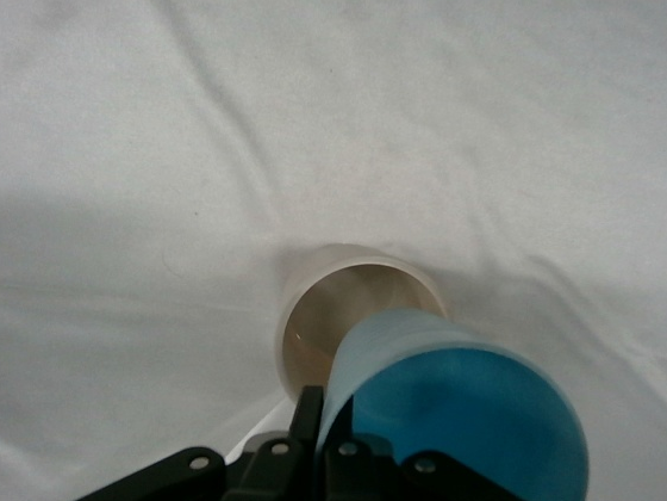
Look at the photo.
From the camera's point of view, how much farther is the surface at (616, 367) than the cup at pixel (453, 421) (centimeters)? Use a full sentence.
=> The surface at (616, 367) sits deeper in the scene than the cup at pixel (453, 421), by 15 cm.
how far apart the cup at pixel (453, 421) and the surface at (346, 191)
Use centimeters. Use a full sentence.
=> The distance of the cup at pixel (453, 421) from the surface at (346, 191) is about 17 cm.
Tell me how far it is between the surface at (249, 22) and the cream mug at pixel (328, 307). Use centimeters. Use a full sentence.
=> The cream mug at pixel (328, 307) lies at a distance from the surface at (249, 22) of about 19 cm.
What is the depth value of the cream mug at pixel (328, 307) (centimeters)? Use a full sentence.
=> The camera is separated from the cream mug at pixel (328, 307) by 31 cm.
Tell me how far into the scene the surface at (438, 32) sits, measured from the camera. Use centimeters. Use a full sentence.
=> The camera is separated from the surface at (438, 32) by 30 cm.
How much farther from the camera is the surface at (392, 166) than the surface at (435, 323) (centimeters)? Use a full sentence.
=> Along the viewing axis, the surface at (392, 166) lies beyond the surface at (435, 323) by 11 cm.
